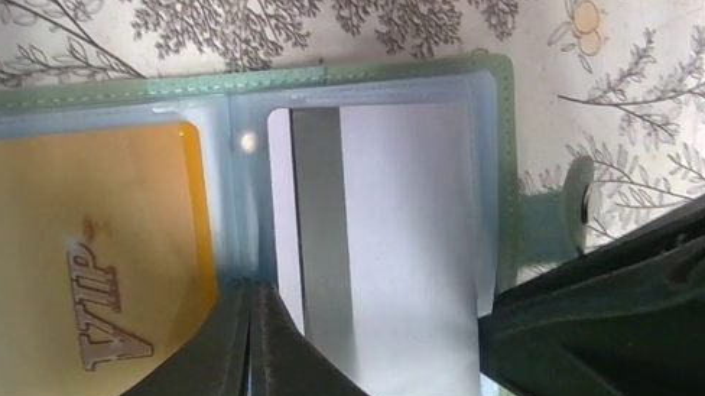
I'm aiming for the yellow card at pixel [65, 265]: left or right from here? Left
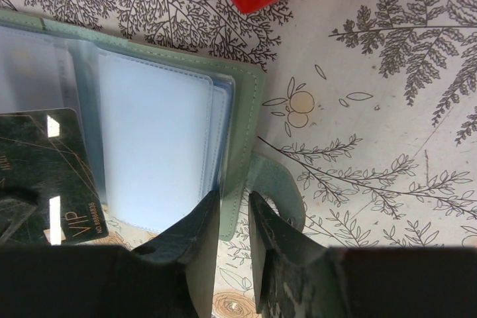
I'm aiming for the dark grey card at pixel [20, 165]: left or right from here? Left
